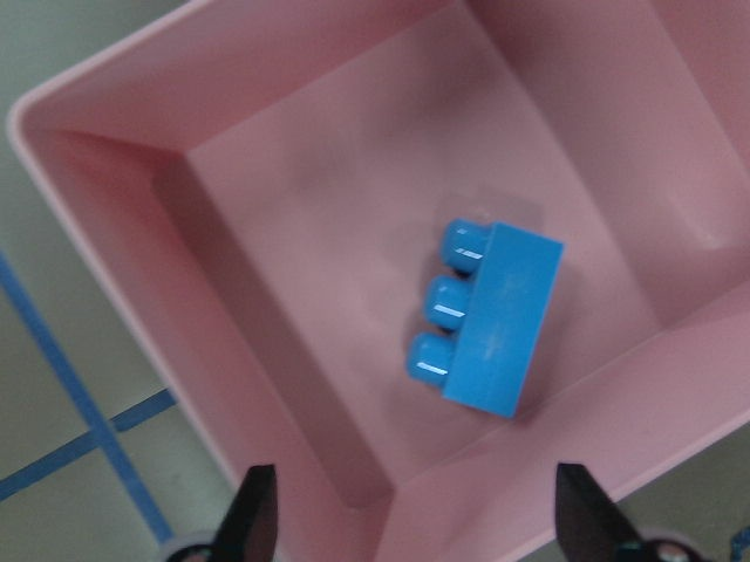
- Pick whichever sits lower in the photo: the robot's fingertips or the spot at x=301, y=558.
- the spot at x=301, y=558
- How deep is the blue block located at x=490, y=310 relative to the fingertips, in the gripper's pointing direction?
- 119 mm
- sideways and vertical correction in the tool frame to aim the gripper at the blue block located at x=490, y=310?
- right: 43 mm, then up: 30 mm
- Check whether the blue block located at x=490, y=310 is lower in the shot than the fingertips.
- no
